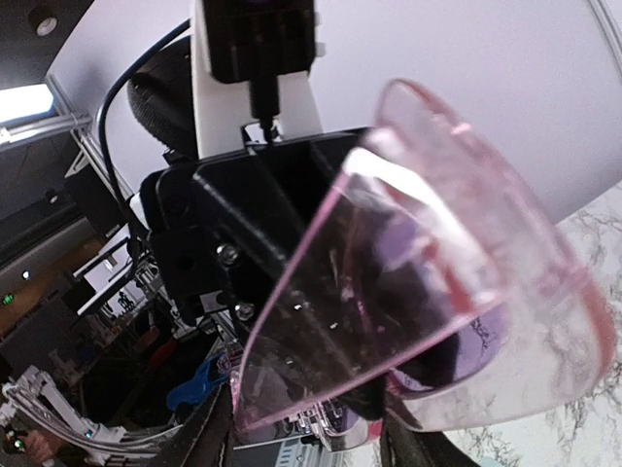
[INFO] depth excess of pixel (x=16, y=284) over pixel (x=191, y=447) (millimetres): 3102
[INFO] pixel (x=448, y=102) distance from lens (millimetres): 502
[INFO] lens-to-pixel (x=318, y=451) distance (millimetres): 427
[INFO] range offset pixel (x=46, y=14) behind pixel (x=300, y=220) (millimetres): 1234
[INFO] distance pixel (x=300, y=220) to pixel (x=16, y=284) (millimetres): 4843
